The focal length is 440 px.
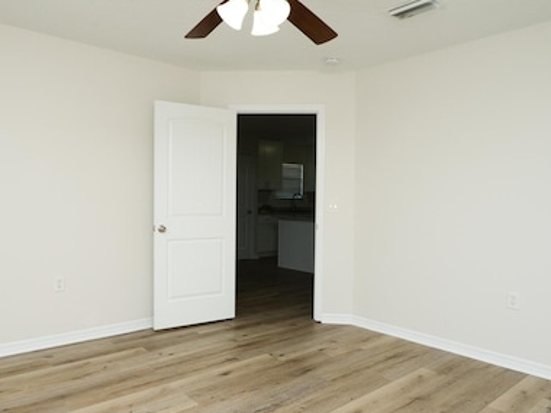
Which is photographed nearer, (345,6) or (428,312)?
(345,6)

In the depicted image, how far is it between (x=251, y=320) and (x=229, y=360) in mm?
1046

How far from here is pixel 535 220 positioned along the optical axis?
3111 millimetres

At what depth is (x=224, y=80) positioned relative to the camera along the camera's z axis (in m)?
4.28

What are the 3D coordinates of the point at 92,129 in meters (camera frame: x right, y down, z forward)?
(-1.54, -0.64, 3.59)

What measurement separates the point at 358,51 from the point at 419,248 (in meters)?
1.74

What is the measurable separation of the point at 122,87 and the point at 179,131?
607mm

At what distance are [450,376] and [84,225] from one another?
119 inches

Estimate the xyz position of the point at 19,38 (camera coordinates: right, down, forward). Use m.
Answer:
(-1.93, -1.26, 3.20)

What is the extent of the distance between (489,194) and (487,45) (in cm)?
112

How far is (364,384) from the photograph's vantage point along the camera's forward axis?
284cm

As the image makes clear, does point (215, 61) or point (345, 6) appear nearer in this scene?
point (345, 6)

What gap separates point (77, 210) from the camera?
3.52 meters

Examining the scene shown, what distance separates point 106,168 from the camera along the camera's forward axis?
3.69m

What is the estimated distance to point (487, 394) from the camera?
2.75m

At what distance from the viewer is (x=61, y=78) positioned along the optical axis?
11.2 feet

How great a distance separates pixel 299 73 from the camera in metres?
4.23

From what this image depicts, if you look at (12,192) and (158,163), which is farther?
(158,163)

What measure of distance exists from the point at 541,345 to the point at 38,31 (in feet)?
14.2

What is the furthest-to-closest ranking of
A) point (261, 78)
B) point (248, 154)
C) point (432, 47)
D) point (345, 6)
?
point (248, 154)
point (261, 78)
point (432, 47)
point (345, 6)

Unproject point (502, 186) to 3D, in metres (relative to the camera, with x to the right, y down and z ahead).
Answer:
(1.66, -0.15, 3.28)

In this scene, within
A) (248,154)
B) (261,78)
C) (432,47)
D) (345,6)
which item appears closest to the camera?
(345,6)

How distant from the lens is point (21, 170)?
3224 mm
